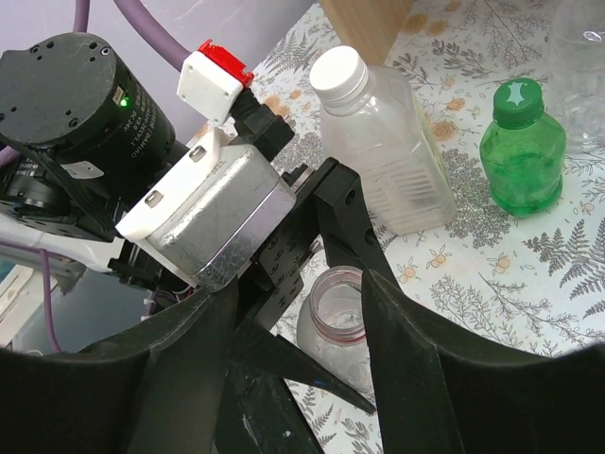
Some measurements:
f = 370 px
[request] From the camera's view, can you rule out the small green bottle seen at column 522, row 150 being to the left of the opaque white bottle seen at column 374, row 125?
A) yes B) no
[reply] A
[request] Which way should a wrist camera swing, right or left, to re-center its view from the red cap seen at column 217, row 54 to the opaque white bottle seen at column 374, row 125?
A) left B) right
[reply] B
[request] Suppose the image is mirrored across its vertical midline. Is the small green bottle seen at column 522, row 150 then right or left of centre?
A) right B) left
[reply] B
